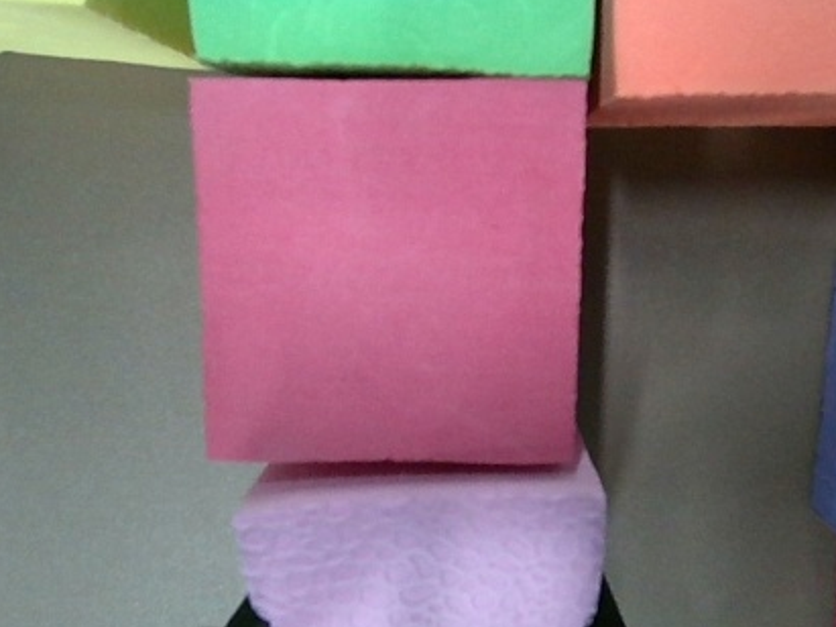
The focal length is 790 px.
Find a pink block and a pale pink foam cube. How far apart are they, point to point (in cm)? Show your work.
Pink block: pixel (391, 222), depth ~ 11.8 cm
Pale pink foam cube: pixel (428, 597), depth ~ 12.4 cm
Difference in the image plane ~ 5.8 cm
Depth difference = 12.4 - 11.8 = 0.6 cm
Straight-line distance = sqrt(difference in the image plane**2 + depth difference**2) = sqrt(5.8**2 + 0.6**2) = 5.8 cm
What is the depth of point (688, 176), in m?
0.176
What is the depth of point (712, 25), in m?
0.113
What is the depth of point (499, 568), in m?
0.123
